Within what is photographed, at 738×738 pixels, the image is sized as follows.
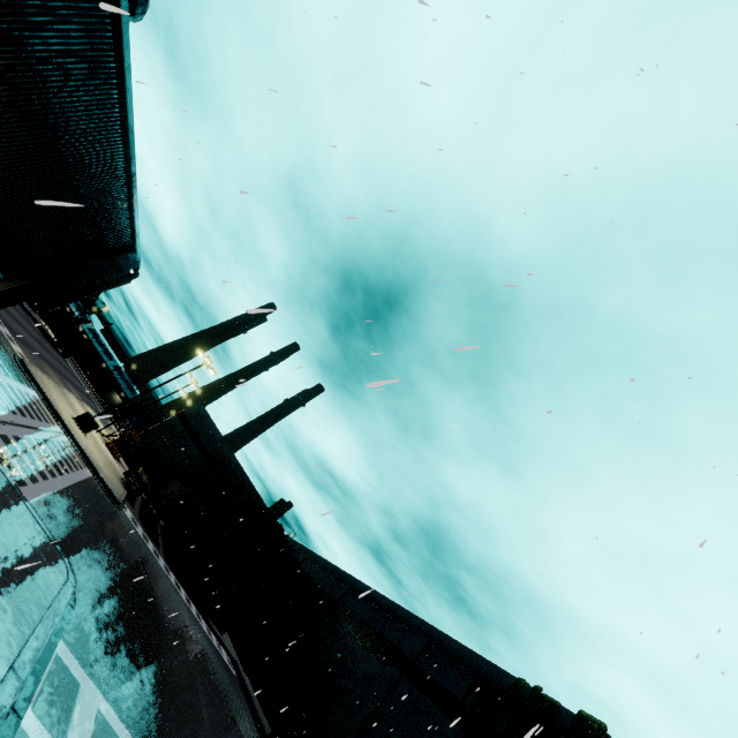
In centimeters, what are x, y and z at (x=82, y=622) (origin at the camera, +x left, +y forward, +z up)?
(701, 903, -619)

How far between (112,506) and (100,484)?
155cm

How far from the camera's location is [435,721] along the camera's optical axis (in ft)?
63.9

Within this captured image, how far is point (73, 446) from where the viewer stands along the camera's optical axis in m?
21.8

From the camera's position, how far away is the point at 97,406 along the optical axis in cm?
6831

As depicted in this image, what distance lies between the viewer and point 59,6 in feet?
12.9

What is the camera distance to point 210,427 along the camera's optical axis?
165 feet

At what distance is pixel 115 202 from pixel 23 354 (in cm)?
2650

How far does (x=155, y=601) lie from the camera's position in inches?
682

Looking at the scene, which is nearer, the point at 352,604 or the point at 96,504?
the point at 96,504

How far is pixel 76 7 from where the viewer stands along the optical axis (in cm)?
401

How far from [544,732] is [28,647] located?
20.6 metres

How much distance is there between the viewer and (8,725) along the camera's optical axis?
4941 mm

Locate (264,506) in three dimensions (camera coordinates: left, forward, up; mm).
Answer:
(14653, 51812, -19349)

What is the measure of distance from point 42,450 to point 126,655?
9.40 m

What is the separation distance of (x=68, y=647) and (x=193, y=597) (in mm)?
24863

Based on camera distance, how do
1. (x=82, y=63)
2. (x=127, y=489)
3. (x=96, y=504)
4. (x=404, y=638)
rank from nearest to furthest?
(x=82, y=63), (x=96, y=504), (x=404, y=638), (x=127, y=489)

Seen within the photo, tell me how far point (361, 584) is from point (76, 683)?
29225 millimetres

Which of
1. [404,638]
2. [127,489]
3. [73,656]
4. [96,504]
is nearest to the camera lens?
[73,656]

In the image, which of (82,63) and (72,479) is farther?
(72,479)

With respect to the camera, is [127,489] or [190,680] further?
[127,489]

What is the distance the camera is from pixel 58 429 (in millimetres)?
20828

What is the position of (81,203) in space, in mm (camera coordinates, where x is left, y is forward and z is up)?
(5293, 6789, 3044)
